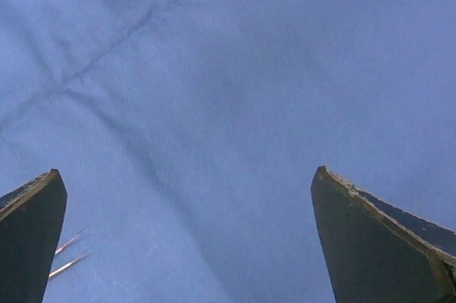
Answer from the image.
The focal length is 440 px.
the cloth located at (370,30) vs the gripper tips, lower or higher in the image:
higher
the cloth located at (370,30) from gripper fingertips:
20 centimeters
